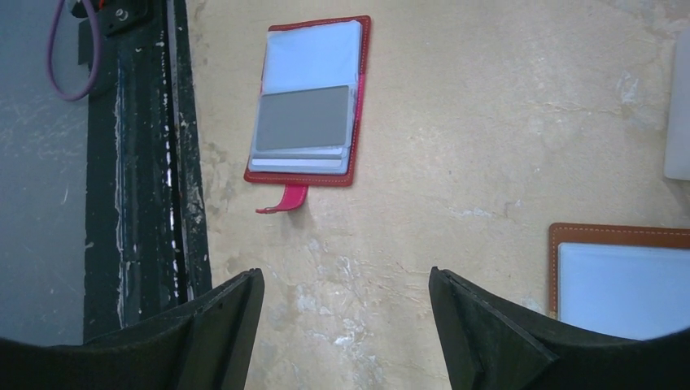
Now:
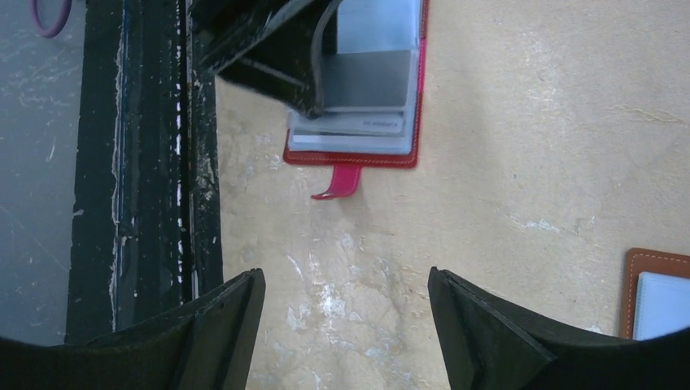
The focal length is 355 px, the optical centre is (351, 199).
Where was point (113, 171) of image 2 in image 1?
[116, 206]
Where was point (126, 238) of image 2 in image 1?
[130, 263]
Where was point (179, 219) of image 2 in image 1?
[173, 242]
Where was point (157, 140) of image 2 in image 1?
[151, 176]
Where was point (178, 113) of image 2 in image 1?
[168, 150]
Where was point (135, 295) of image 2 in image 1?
[139, 312]
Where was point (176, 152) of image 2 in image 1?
[168, 184]
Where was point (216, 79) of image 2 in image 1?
[198, 118]
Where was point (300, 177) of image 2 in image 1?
[273, 194]
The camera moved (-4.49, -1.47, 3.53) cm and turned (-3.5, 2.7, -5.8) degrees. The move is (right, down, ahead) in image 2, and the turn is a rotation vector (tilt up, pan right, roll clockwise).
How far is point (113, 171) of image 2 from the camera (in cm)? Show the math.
In image 1: (116, 206)
Lens distortion: small
Corrected for the turn = (116, 206) rotated by (3.5, -2.7, 5.8) degrees = (92, 159)
Shift in x = 92 - 113 = -21 px
Pixels from centre = 92 - 351 = -259 px
Depth = (focal length × move right - pixels from centre × move ahead) / shift = (355 × (-4.49) - (-259) × 3.53) / (-21) = (-1593.95 - (-914.27)) / (-21) = -679.68 / (-21) = 32.4 cm
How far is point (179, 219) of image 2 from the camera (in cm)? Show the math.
In image 1: (173, 242)
Lens distortion: small
Corrected for the turn = (173, 242) rotated by (3.5, -2.7, 5.8) degrees = (150, 202)
Shift in x = 150 - 179 = -29 px
Pixels from centre = 150 - 351 = -201 px
Depth = (focal length × move right - pixels from centre × move ahead) / shift = (355 × (-4.49) - (-201) × 3.53) / (-29) = (-1593.95 - (-709.53)) / (-29) = -884.42 / (-29) = 30.5 cm
